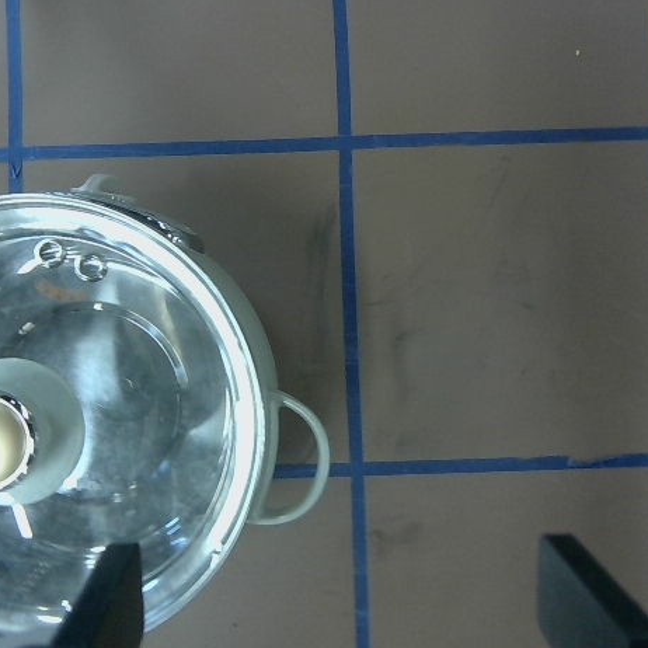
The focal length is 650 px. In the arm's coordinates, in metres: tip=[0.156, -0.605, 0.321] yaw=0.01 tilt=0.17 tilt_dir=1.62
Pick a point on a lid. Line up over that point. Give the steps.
Lid: pixel (48, 394)
Spot straight below the gripper: (308, 422)
Error right in the picture ≈ -0.125 m
Error up in the picture ≈ 0.032 m
Picture right, in the arm's axes = (cos(yaw), sin(yaw)) = (cos(0.01), sin(0.01)) = (1.000, 0.010)
Picture up, in the arm's axes = (-sin(yaw), cos(yaw)) = (-0.010, 1.000)
Move = error right × picture right + error up × picture up = -0.125 × (1.000, 0.010) + 0.032 × (-0.010, 1.000) = (-0.125, 0.031) m
Goal = tip + move = (0.156, -0.605) + (-0.125, 0.031) = (0.031, -0.574) m
Length of the move = √((-0.125)² + 0.031²) = 0.129 m
Lined up before the move (within 0.02 m)? 0.129 ≥ 0.02, so no
